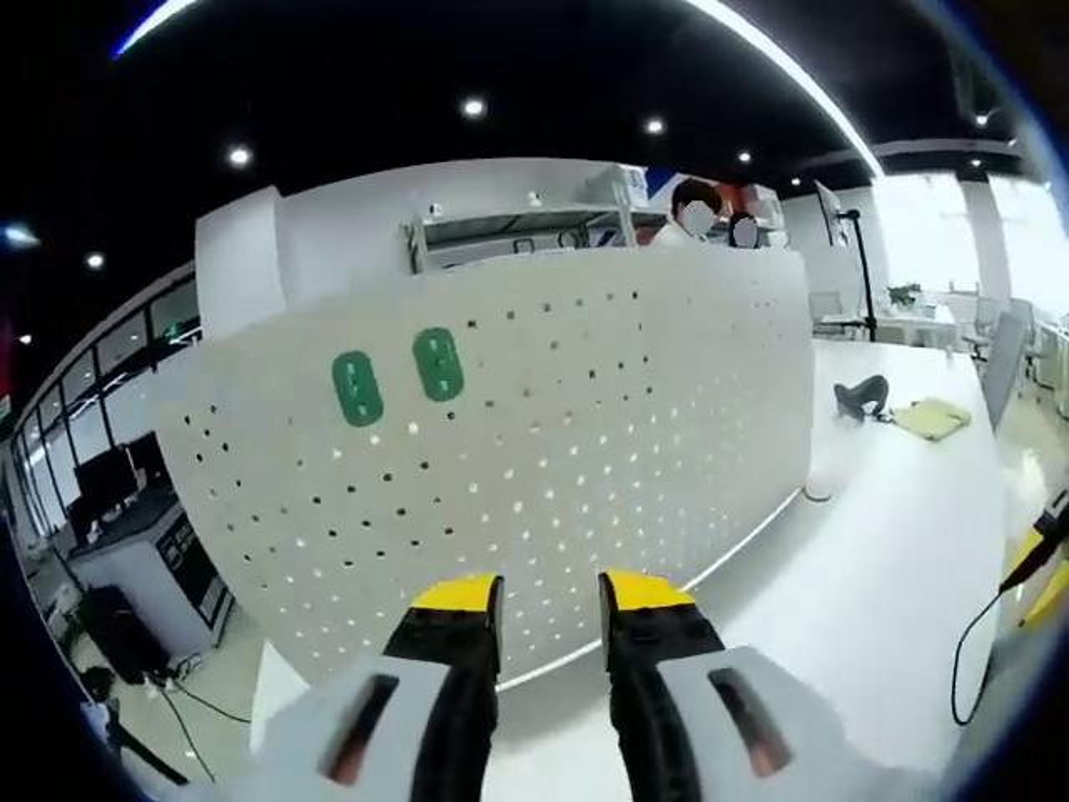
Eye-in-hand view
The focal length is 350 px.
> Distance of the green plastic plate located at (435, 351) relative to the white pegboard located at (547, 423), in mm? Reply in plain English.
approx 90 millimetres
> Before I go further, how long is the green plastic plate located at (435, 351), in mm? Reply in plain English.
I make the green plastic plate located at (435, 351) about 44 millimetres.
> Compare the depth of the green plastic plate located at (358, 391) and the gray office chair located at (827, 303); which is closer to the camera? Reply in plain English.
Looks like the green plastic plate.
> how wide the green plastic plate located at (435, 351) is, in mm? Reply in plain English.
My estimate is 25 millimetres.
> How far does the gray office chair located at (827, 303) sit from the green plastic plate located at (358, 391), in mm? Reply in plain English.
The distance is about 4706 millimetres.
